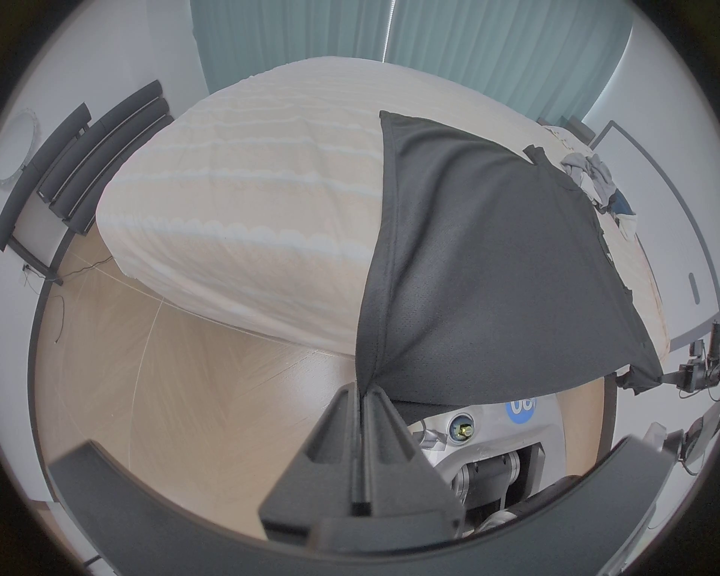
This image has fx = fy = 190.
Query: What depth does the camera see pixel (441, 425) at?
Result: Estimated at 25.3 centimetres.
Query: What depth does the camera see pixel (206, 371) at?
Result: Estimated at 45.8 centimetres.
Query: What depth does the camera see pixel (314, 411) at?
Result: Estimated at 47.0 centimetres.
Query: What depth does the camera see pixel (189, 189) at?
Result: Estimated at 16.9 centimetres.
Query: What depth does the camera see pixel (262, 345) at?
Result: Estimated at 51.2 centimetres.
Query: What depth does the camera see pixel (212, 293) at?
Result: Estimated at 24.0 centimetres.
